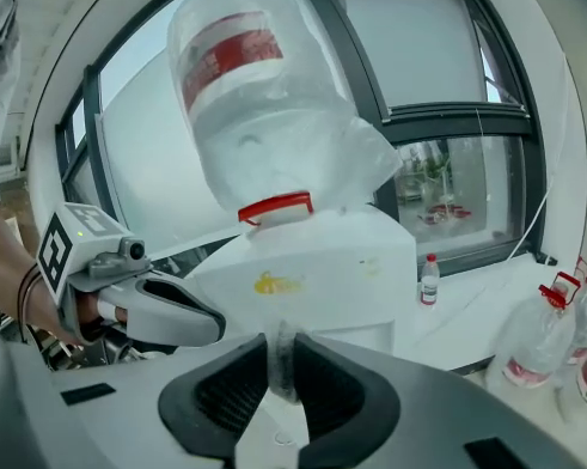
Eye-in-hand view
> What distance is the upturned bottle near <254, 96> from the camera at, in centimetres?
18.0 centimetres
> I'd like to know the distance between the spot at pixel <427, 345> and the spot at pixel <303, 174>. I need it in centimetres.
64.1 centimetres
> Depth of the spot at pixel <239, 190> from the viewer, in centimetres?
23.6 centimetres
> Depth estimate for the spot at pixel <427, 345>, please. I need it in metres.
0.448 metres
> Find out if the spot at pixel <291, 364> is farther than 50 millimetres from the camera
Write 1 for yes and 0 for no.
1
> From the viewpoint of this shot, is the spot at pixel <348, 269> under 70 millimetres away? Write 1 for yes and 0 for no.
0
